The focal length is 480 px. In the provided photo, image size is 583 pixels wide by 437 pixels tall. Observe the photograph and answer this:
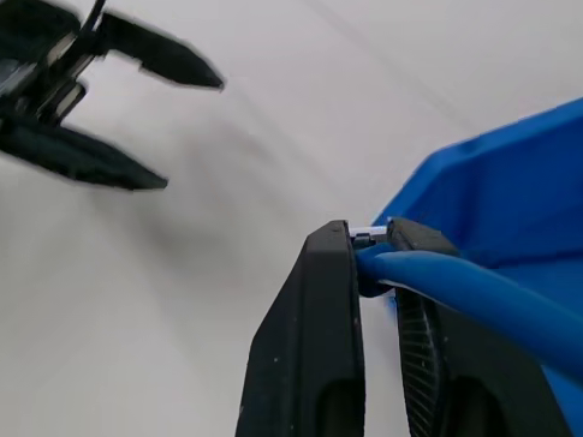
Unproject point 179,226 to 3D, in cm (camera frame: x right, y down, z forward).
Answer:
(-7.1, 0.5, 30.6)

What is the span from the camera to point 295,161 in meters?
0.33

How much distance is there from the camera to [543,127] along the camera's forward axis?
19.3 centimetres

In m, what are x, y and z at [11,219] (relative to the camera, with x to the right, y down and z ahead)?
(-0.192, 0.000, 0.334)

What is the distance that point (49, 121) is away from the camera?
240 mm

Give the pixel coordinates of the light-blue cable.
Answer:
(518, 318)

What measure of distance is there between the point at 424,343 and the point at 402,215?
12.7 centimetres

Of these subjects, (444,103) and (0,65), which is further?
(444,103)

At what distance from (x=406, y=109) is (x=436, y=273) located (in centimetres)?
29.7

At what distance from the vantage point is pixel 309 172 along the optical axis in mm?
319

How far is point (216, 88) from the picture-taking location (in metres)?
0.29

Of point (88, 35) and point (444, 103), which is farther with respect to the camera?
point (444, 103)

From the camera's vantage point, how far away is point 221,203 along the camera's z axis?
1.028ft

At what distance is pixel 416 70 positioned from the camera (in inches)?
14.33

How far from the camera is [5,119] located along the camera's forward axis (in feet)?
0.72

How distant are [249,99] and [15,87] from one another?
0.607 ft

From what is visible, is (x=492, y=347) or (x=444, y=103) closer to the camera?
(x=492, y=347)
